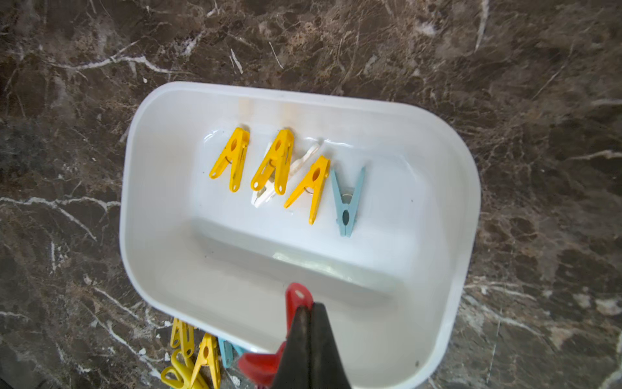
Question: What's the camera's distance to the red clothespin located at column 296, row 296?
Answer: 3.6 in.

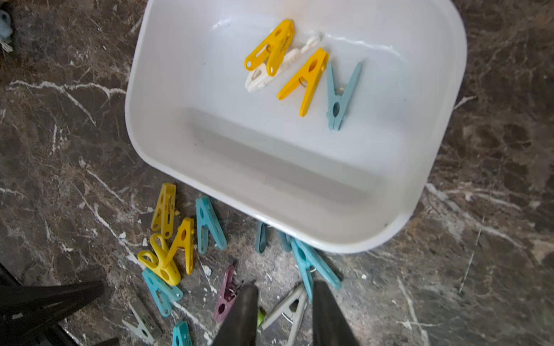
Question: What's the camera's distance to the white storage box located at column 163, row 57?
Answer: 8.9 in.

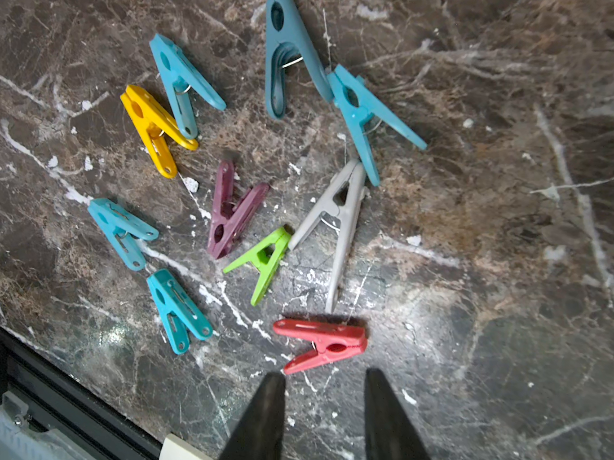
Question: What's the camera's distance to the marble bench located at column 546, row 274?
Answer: 5.3 in.

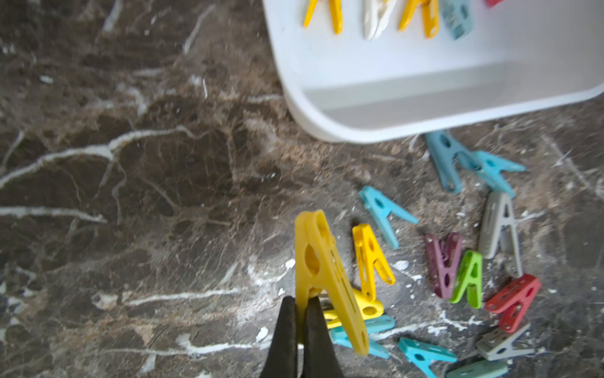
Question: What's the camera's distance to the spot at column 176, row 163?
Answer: 6.3 in.

